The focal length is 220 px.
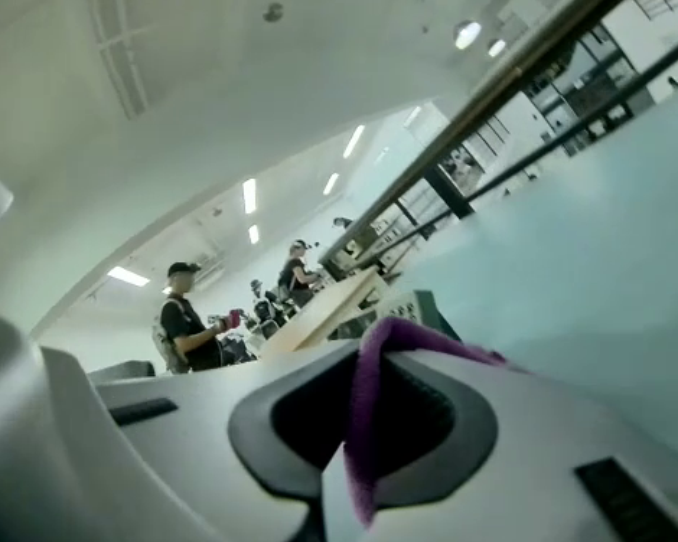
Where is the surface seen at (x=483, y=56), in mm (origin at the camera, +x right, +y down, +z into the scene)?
(3503, -5209, 3038)

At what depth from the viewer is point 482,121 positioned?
439 mm

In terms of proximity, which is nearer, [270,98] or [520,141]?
[270,98]

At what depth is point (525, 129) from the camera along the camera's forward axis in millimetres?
3926

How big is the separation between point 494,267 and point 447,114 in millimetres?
5436

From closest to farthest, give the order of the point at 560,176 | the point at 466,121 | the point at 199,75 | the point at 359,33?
1. the point at 560,176
2. the point at 466,121
3. the point at 199,75
4. the point at 359,33

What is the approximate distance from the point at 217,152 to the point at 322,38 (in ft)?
6.88

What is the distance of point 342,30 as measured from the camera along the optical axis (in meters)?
1.87

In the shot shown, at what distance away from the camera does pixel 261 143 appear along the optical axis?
1.99 m

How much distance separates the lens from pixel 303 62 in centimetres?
212.7

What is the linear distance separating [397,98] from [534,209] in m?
3.71

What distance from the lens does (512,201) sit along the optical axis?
425mm

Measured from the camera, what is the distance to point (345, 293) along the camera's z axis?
122.3 cm

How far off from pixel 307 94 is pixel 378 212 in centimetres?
229.4

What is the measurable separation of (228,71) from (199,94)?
484mm

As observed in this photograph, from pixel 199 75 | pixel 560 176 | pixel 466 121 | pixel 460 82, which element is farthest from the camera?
pixel 460 82

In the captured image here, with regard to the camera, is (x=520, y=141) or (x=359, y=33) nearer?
(x=359, y=33)

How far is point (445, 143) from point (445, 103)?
527.8 cm

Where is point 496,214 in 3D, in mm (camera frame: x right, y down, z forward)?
(400, -133, 453)

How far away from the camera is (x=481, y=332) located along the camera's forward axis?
9.47 inches

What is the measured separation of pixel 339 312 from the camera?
107.8cm

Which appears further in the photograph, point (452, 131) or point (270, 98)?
point (270, 98)

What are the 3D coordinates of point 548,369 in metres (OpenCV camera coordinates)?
(0.172, 0.094, 0.132)
